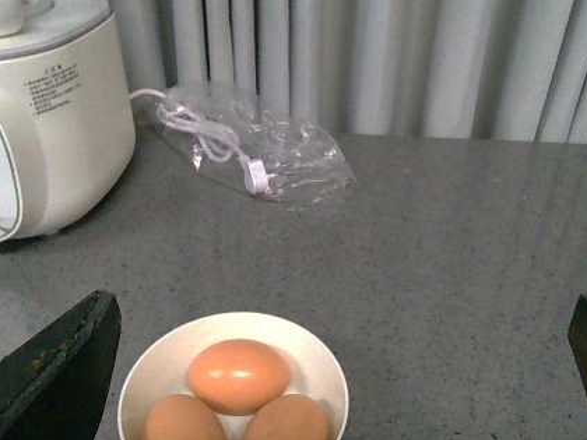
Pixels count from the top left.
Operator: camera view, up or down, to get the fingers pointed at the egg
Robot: Down.
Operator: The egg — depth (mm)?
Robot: 306 millimeters.
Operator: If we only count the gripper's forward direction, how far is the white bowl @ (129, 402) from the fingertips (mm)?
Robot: 116 millimeters.
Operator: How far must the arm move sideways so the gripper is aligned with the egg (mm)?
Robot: Left 36 millimeters.
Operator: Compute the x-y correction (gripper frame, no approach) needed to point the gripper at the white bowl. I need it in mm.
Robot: Left 92 millimeters and down 172 millimeters.
